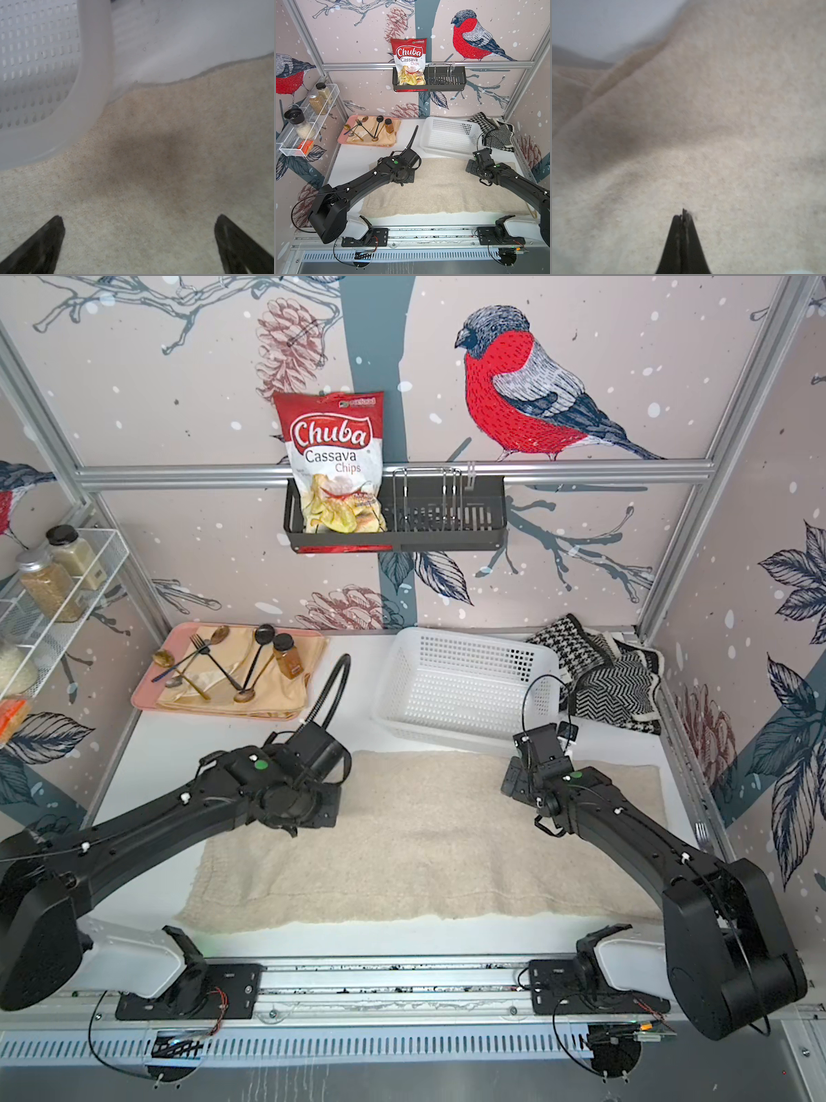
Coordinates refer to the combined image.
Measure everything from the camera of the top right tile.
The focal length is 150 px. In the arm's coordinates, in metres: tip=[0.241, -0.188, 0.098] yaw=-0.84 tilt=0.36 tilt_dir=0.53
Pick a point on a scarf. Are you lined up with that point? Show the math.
Scarf: pixel (747, 118)
Going straight down, the gripper lands at: (676, 176)
Gap right in the picture: about 0.077 m
Gap up in the picture: about 0.057 m
Picture right, in the arm's axes = (cos(yaw), sin(yaw)) = (cos(-0.84), sin(-0.84)) = (0.667, -0.745)
Picture up, in the arm's axes = (-sin(yaw), cos(yaw)) = (0.745, 0.667)
Move = gap right * picture right + gap up * picture up = 0.077 * (0.667, -0.745) + 0.057 * (0.745, 0.667) = (0.094, -0.019) m
Target = tip + move = (0.241, -0.188) + (0.094, -0.019) = (0.335, -0.207) m
Distance to move = sqrt(0.094^2 + (-0.019)^2) = 0.096 m
Lined up (within 0.02 m)? 0.096 >= 0.02, so no
